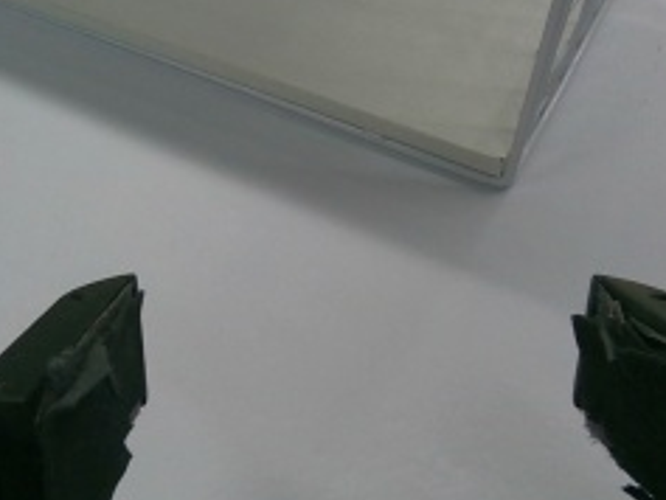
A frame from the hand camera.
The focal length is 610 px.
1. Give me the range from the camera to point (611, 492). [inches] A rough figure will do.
7
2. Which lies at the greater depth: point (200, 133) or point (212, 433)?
point (200, 133)
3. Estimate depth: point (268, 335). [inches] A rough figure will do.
8
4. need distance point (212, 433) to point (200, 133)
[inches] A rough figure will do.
5
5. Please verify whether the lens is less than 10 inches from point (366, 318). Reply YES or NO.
YES
